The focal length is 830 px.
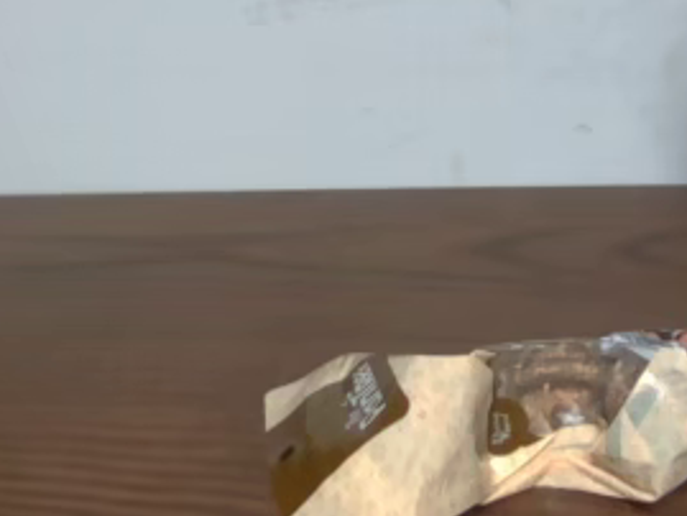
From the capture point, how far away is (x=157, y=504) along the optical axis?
13.73 inches

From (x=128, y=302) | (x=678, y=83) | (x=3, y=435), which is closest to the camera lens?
(x=3, y=435)

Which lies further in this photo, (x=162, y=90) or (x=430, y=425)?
(x=162, y=90)

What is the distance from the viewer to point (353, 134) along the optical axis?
0.621 m

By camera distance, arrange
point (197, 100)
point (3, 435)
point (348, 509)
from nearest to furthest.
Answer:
point (348, 509) → point (3, 435) → point (197, 100)

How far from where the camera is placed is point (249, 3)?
59.5 centimetres

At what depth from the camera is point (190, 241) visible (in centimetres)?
58.1

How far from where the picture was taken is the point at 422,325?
0.453m

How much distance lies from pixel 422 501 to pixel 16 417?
0.235 meters

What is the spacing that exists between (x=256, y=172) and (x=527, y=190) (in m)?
0.206

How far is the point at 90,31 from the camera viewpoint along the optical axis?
2.062 ft

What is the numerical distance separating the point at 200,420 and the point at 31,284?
21.0cm

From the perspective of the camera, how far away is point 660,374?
0.296m

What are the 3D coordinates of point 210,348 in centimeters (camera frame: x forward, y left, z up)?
(45.6, 7.2, -5.0)

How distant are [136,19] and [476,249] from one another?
0.298 meters

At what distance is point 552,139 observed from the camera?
0.591 m

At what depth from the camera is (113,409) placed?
0.414m

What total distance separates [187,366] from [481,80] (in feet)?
0.954

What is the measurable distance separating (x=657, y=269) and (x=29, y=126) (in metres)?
0.485

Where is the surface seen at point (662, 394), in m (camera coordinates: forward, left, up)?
(0.295, -0.117, -0.050)

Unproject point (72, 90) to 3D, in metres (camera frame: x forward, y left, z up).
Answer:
(0.652, 0.204, 0.125)

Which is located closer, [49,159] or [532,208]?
[532,208]

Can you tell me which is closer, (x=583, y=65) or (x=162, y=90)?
(x=583, y=65)
